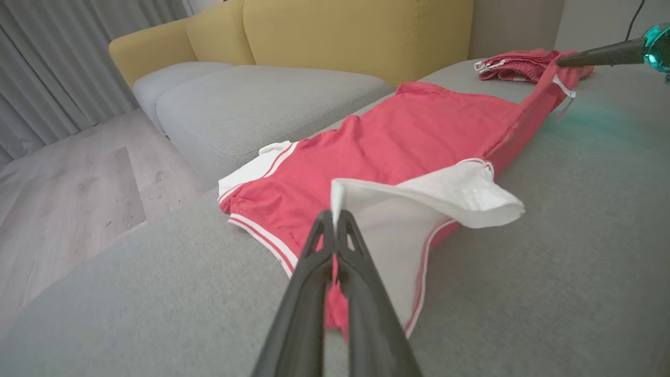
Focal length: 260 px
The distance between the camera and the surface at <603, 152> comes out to 28.3 cm.
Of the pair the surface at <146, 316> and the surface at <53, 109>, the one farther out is the surface at <53, 109>.
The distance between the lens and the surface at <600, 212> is 22.8 cm.
